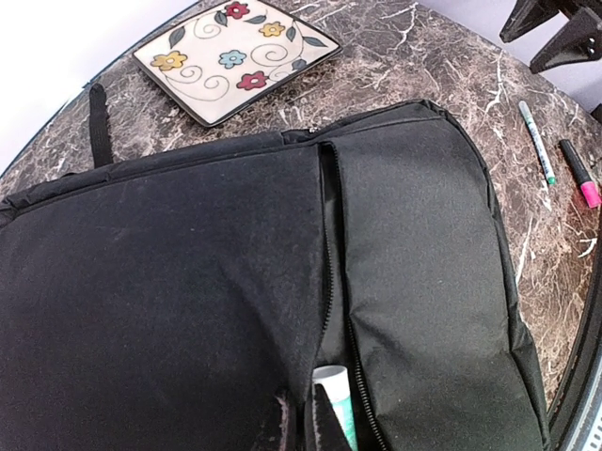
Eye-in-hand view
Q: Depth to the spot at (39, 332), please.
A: 15.0 cm
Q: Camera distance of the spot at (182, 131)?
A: 33.4 cm
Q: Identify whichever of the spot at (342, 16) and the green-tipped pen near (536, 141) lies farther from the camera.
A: the spot at (342, 16)
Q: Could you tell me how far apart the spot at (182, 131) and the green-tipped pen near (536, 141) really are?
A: 44.5 cm
